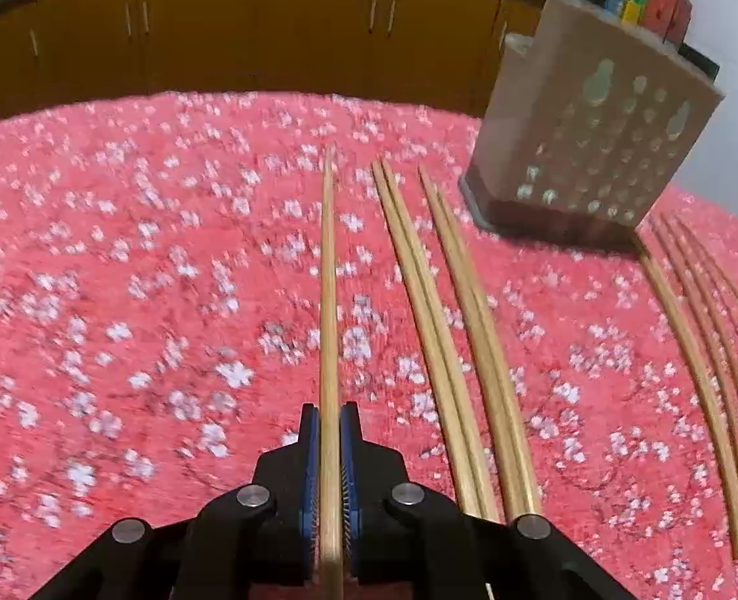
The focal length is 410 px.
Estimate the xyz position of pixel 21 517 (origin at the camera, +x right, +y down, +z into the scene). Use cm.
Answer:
(-12.6, 8.0, 9.1)

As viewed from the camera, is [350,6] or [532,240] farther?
[350,6]

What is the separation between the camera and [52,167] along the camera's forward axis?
0.704 feet

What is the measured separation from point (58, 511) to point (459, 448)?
0.15 metres

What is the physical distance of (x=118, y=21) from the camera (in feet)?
2.84

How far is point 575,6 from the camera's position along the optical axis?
12.3cm

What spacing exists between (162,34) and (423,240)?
127.7 cm

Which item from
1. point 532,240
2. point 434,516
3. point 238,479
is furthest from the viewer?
point 532,240

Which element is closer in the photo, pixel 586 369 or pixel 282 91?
pixel 586 369

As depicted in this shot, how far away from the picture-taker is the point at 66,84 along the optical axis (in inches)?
38.11

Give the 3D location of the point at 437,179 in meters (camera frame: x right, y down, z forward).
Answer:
(0.047, -0.080, 0.261)

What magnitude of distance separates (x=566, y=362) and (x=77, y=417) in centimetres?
22.0

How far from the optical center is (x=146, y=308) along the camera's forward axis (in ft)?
0.53

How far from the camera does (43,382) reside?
0.416 feet

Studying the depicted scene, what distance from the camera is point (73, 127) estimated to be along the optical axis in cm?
25.0

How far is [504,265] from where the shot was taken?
0.715ft

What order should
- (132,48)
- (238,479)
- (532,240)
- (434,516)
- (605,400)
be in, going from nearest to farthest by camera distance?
(434,516)
(238,479)
(605,400)
(532,240)
(132,48)

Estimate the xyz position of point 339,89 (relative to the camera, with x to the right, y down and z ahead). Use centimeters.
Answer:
(-8.7, -71.1, 124.0)

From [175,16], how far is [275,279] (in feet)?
4.12

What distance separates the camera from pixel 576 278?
0.23m

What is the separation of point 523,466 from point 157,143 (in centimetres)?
29.0

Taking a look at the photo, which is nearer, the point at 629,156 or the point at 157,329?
the point at 157,329
